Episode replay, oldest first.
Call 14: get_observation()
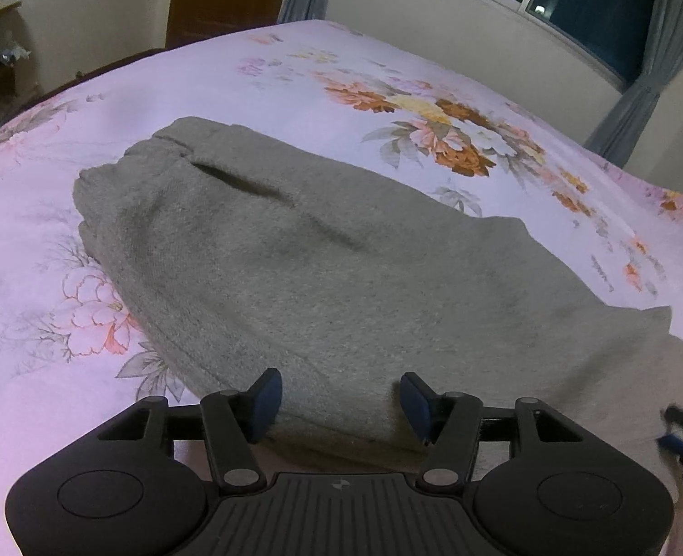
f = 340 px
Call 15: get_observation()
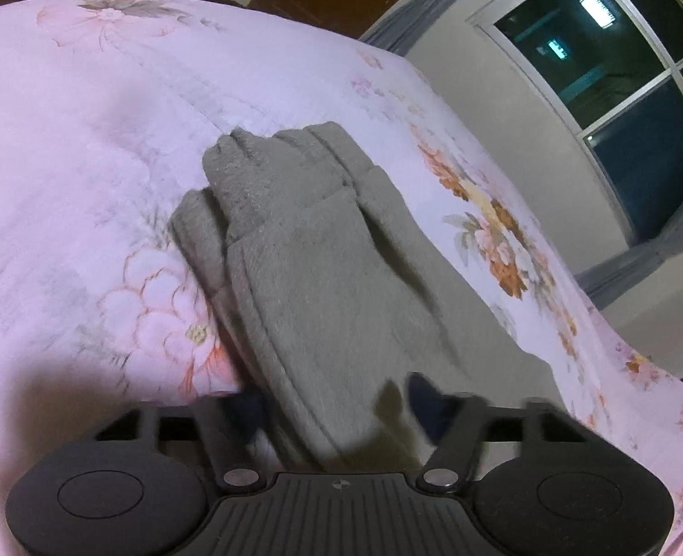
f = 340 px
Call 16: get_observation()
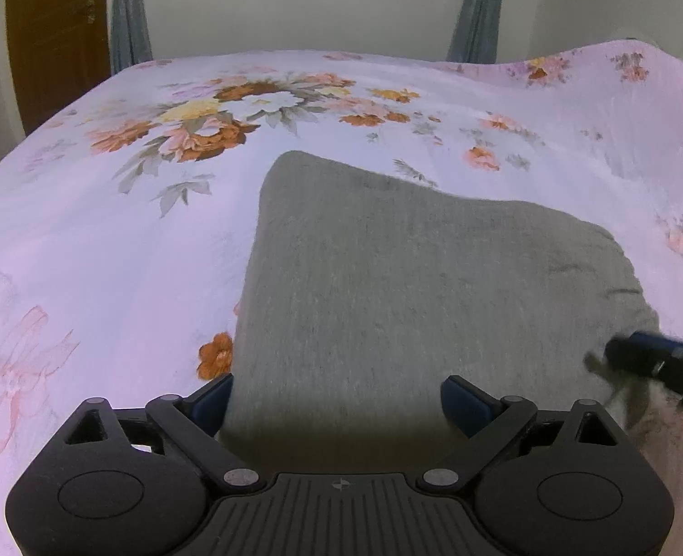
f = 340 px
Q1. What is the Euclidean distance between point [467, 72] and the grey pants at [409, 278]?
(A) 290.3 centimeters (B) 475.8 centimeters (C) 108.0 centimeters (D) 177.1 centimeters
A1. C

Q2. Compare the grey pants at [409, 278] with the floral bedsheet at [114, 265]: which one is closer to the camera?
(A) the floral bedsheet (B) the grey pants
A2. B

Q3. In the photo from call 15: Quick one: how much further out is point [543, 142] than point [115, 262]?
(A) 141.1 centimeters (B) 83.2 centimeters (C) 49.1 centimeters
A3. A

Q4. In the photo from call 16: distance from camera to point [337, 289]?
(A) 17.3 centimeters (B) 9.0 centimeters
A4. A

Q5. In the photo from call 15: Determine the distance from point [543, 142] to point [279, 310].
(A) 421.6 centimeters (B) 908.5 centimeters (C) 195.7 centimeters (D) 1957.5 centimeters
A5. C

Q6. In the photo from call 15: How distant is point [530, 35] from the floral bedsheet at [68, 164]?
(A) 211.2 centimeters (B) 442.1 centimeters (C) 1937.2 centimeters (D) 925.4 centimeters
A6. A

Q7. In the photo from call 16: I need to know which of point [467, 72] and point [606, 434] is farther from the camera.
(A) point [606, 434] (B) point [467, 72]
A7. B

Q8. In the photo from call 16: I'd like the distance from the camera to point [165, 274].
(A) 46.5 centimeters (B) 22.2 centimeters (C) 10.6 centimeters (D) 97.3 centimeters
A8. B

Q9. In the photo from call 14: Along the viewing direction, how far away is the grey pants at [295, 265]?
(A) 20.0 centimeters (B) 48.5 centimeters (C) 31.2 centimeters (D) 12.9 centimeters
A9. A

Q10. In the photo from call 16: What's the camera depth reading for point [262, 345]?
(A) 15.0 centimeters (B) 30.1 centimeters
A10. A

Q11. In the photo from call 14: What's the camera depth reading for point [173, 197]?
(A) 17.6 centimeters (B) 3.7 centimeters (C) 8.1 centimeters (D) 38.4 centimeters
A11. A

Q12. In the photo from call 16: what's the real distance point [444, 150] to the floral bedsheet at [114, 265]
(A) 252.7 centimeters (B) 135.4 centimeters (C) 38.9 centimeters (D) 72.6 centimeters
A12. C

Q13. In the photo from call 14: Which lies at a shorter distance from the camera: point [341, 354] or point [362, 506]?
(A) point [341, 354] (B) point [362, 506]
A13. B

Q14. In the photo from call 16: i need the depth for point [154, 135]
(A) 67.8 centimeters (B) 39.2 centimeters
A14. B

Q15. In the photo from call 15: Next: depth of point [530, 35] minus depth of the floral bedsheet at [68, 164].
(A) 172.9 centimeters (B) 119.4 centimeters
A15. B

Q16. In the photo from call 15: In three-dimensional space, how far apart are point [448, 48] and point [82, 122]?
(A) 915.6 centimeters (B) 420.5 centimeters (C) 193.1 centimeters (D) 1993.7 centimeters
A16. C

